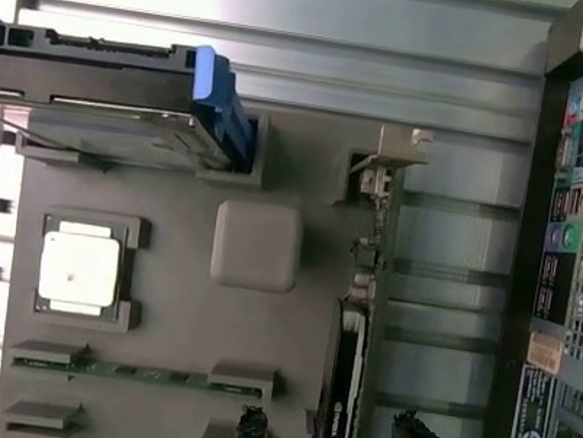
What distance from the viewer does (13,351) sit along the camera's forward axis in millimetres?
304

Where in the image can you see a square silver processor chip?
(80,270)

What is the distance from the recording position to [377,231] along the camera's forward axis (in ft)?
0.861

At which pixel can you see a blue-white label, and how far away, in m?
(102, 121), 0.201 m

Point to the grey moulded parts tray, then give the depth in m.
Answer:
(167, 193), 0.328 m

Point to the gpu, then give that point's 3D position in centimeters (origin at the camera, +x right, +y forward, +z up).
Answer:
(342, 387), at (2.3, 25.1, -7.6)

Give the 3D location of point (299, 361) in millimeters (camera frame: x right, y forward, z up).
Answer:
(5, 326, -83)

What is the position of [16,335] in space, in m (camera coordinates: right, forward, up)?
(-0.158, 0.326, -0.067)

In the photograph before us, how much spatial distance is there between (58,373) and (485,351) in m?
0.239

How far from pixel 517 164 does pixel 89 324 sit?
0.857 feet

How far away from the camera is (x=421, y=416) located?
0.327 m

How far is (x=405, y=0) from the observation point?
1.111ft

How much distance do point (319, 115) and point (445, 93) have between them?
7.5 cm

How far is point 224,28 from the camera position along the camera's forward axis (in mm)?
341

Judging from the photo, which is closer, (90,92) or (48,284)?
(90,92)

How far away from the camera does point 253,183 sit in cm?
29.0

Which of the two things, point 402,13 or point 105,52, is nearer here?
point 105,52

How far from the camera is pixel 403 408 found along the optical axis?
0.328 metres

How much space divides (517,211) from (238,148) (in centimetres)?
17.2

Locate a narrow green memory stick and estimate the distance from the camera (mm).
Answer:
[139,372], 315 mm

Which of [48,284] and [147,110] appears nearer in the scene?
[147,110]

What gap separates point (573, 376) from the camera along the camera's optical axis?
259mm
